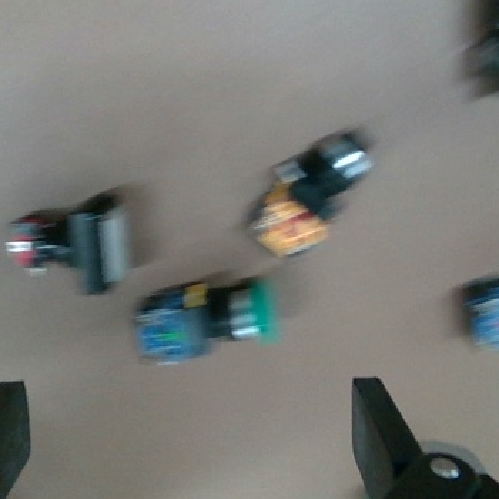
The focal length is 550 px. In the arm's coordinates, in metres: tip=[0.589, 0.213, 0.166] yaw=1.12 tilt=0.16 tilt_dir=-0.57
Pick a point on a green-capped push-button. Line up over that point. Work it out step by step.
Green-capped push-button: pixel (203, 321)
Where the gripper would land: (211, 210)
Offset right in the picture: about -0.004 m
Offset up in the picture: about -0.058 m
Picture right, in the arm's axes = (cos(yaw), sin(yaw)) = (cos(1.12), sin(1.12)) = (0.436, 0.900)
Picture up, in the arm's axes = (-sin(yaw), cos(yaw)) = (-0.900, 0.436)
Move = offset right * picture right + offset up * picture up = -0.004 * (0.436, 0.900) + (-0.058) * (-0.900, 0.436) = (0.050, -0.029) m
Target = tip + move = (0.589, 0.213) + (0.050, -0.029) = (0.639, 0.184) m
Distance to move = sqrt(0.050^2 + (-0.029)^2) = 0.058 m
Lined up already (within 0.02 m)? 0.058 >= 0.02, so no
